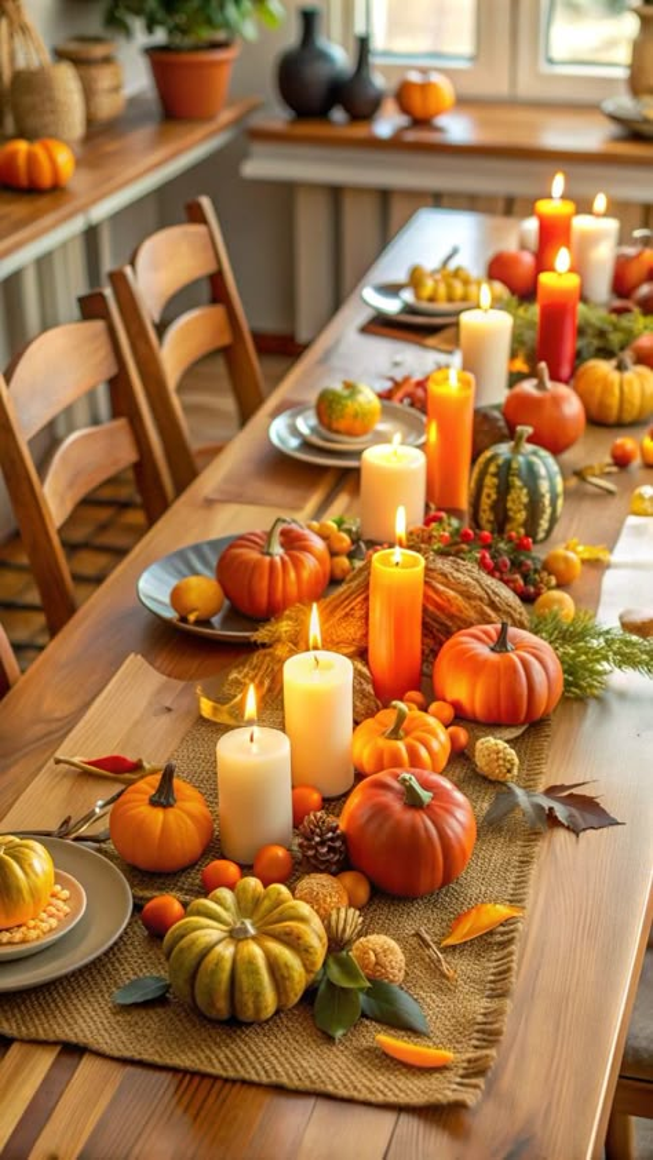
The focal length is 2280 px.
Operator: Need depth of the small orange pumpkin seen at (498, 674) from the camera. Roughly is fine.
Robot: 8 feet
Operator: How far is the tall white candle seen at (320, 717) to the yellow gourd seen at (244, 951)? Roughly is fine.
Robot: 1 foot
Operator: Need depth of the orange pillar candle seen at (396, 617) from the camera. Roughly is fine.
Robot: 8 feet
